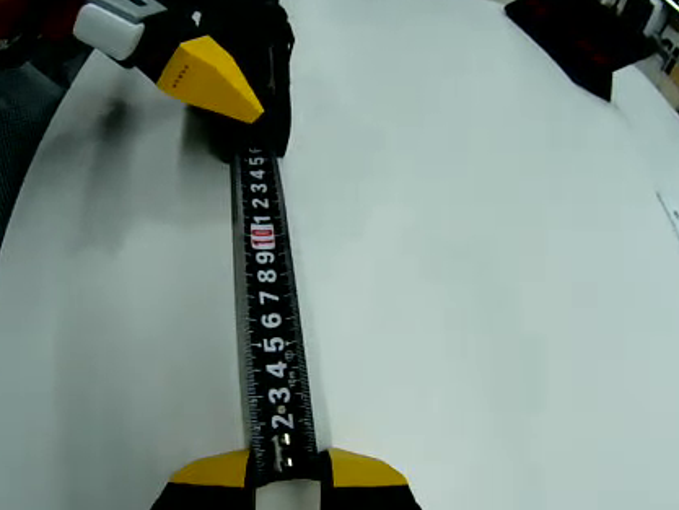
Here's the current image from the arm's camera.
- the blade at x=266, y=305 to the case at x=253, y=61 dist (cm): 12.7
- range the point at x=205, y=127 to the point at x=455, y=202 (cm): 16.3
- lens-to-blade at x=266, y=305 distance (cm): 12.8
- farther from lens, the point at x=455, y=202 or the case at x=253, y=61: point at x=455, y=202
